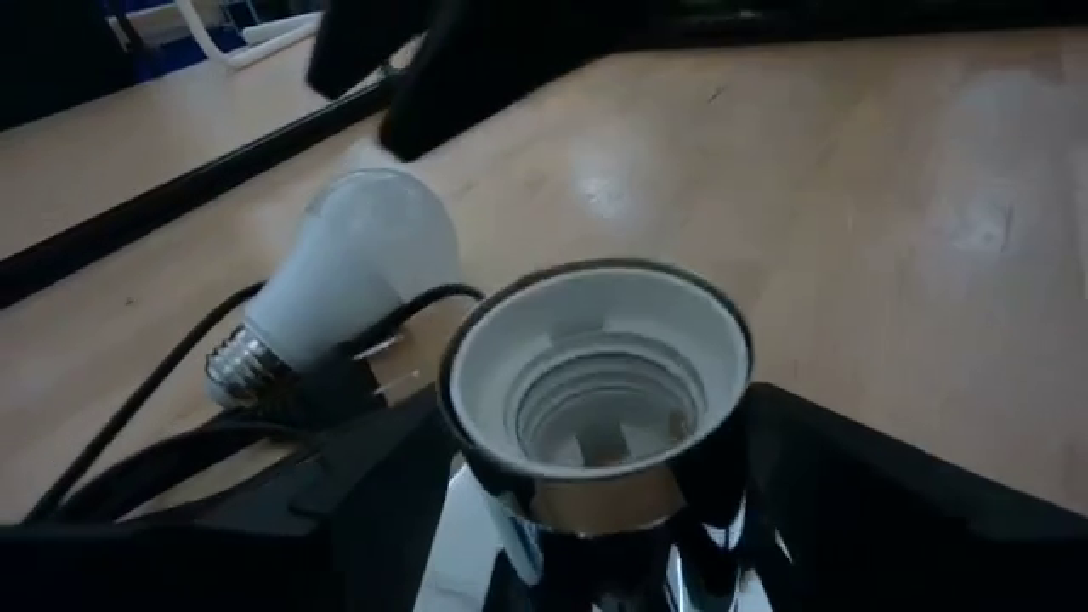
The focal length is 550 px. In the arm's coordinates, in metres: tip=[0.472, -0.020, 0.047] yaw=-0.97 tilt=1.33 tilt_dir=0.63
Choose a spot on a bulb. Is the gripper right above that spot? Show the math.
Bulb: pixel (371, 255)
Going straight down, the gripper lands at: (599, 406)
Offset right in the image ≈ -0.073 m
Offset up in the image ≈ 0.090 m
Image right, in the arm's axes = (cos(yaw), sin(yaw)) = (cos(-0.97), sin(-0.97)) = (0.565, -0.825)
Image up, in the arm's axes = (-sin(yaw), cos(yaw)) = (0.825, 0.565)
Move = offset right × image right + offset up × image up = -0.073 × (0.565, -0.825) + 0.090 × (0.825, 0.565) = (0.033, 0.111) m
Target = tip + move = (0.472, -0.020) + (0.033, 0.111) = (0.505, 0.091) m
Distance to move = √(0.033² + 0.111²) = 0.116 m
Lined up (within 0.02 m)? 0.116 ≥ 0.02, so no
